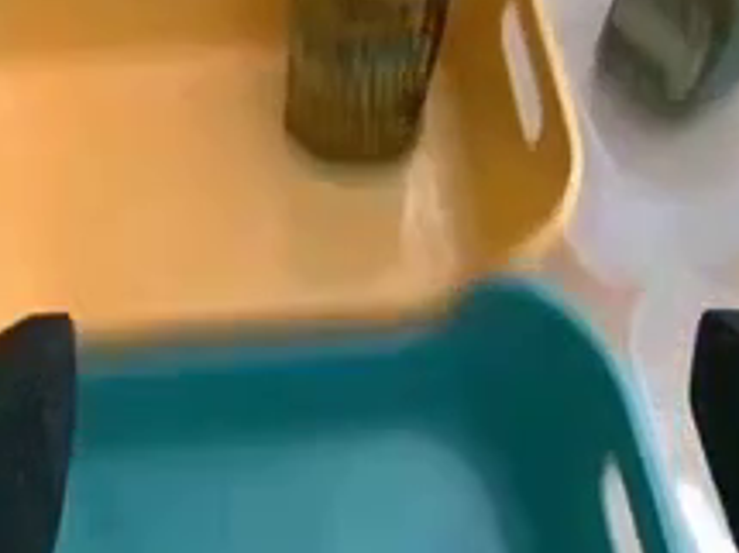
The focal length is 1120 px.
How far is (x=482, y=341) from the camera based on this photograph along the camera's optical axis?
315 millimetres

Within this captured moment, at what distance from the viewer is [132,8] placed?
0.383m

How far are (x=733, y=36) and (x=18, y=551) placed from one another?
0.318 m

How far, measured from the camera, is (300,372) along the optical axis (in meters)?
0.324

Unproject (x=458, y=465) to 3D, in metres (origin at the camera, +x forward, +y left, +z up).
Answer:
(0.348, -0.026, -0.056)

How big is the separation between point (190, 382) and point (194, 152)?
10.3 cm

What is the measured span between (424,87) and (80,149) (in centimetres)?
12.4

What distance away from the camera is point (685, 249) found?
0.386 m

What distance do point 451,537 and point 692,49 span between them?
170 millimetres

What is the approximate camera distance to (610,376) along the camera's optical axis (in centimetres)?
28.0

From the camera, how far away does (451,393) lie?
337 millimetres

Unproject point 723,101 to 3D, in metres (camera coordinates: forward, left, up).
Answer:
(0.414, -0.128, 0.065)

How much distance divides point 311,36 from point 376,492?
13.8 centimetres

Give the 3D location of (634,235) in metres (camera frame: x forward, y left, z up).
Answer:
(0.388, -0.089, 0.015)

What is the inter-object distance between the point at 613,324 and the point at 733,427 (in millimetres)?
271

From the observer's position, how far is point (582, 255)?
0.383 meters

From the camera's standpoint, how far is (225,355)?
312 millimetres

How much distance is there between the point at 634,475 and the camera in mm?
276
